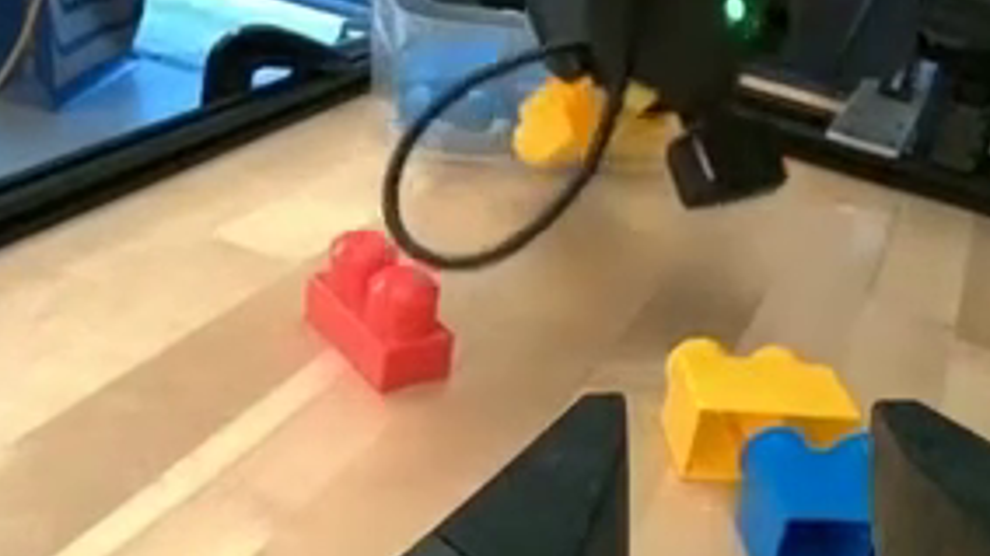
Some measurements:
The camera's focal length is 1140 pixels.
Which of the red block seen at (372, 295) or the blue block seen at (806, 487) has the larger y coordinate if y increases upward in the image?
the red block

From the camera's angle, does the blue block seen at (806, 487) head right if it's pushed at the red block seen at (372, 295)?
no

To crop away whatever lies beyond the blue block seen at (806, 487), on the side opposite the red block seen at (372, 295), which edge of the image would you trim, left or right?
right

If pixels are streamed from the bottom row upward, does the blue block seen at (806, 487) arrive after the red block seen at (372, 295)?
no

